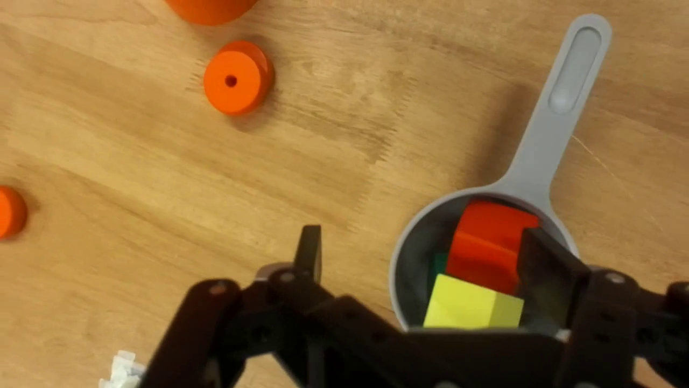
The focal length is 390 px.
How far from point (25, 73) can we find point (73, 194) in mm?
88

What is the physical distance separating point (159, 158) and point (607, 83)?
0.275 meters

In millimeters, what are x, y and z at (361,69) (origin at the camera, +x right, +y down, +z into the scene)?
(9, -77, 240)

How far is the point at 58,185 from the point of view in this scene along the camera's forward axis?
266mm

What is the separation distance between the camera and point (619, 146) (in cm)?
22.5

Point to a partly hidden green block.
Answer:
(439, 267)

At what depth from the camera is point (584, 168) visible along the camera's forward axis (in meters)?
0.228

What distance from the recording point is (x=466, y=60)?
0.763ft

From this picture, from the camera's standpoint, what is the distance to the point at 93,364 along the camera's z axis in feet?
0.888

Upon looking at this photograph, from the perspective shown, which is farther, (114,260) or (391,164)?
(114,260)

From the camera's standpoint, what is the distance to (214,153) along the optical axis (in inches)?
9.95

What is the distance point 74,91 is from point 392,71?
20.9cm

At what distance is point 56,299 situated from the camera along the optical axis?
10.68 inches

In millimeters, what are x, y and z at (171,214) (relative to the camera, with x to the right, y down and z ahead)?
(-114, 12, 258)

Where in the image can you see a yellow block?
(465,302)

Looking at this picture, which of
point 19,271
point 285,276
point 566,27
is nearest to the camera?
point 285,276

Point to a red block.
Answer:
(487, 242)

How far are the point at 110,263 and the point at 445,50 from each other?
255mm

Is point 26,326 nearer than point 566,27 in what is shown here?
No

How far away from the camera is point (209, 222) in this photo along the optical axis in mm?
256
